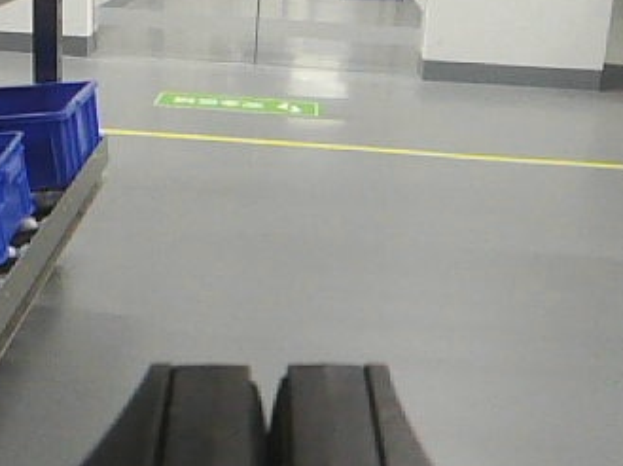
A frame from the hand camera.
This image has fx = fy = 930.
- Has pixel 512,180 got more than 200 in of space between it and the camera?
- nope
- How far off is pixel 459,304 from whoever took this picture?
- about 2.474 m
